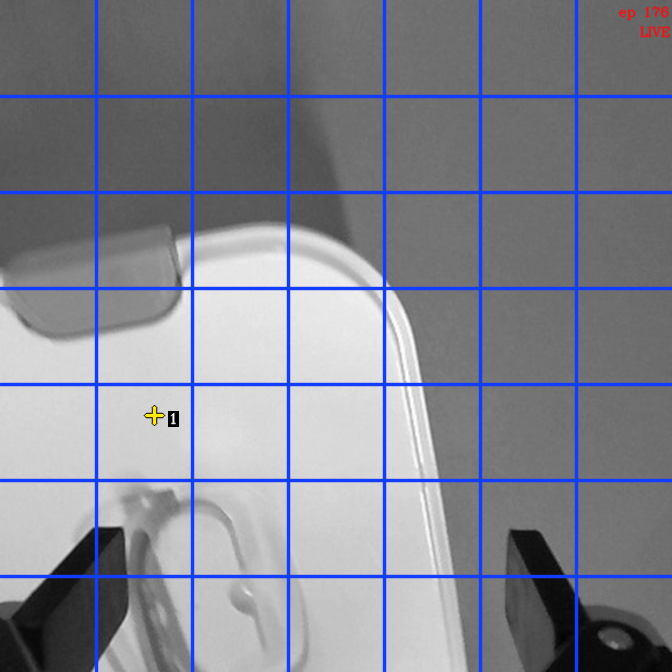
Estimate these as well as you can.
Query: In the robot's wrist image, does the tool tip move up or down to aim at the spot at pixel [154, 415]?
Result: up
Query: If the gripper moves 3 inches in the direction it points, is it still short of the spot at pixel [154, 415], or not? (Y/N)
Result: Y
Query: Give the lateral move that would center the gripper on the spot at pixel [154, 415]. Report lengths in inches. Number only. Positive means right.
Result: -2.9
